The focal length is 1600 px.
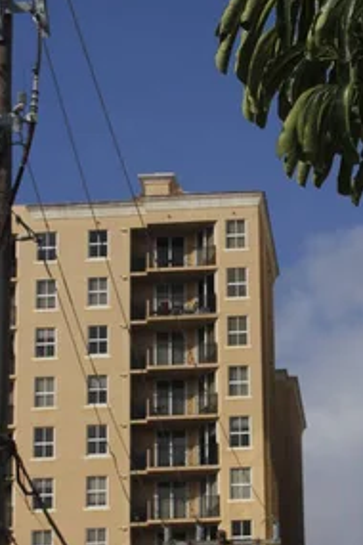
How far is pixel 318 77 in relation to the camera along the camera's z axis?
22.1ft

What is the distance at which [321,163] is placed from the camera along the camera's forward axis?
21.4ft

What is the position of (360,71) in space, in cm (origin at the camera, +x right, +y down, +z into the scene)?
(72, -81, 649)

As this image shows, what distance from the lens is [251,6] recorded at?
6950 millimetres

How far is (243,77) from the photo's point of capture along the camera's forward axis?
715 cm

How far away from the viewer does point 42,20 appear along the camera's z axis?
59.1ft

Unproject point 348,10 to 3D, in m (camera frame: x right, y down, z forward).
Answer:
(0.66, -1.03, 6.37)

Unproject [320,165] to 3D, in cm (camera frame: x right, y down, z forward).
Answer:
(56, -43, 652)

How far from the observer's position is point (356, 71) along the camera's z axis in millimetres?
6463

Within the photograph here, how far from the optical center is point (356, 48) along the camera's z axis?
645 cm

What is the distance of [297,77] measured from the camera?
22.1 ft

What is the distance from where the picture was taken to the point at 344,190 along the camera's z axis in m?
6.72
